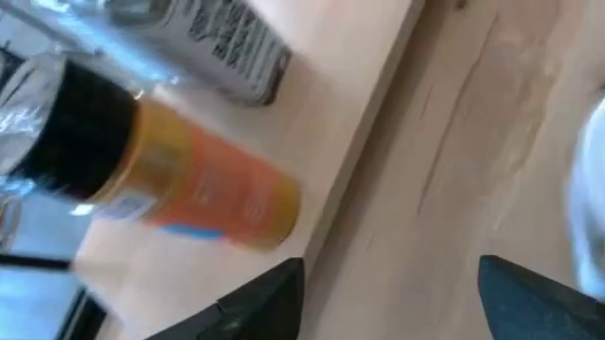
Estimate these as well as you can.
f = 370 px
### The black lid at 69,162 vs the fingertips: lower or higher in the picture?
higher

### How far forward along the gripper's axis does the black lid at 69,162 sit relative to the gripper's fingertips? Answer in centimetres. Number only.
0.6

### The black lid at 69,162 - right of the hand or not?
no

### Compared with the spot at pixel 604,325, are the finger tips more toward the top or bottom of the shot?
top

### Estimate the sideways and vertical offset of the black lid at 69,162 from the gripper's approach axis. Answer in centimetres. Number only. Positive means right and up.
(-9.1, 3.2)

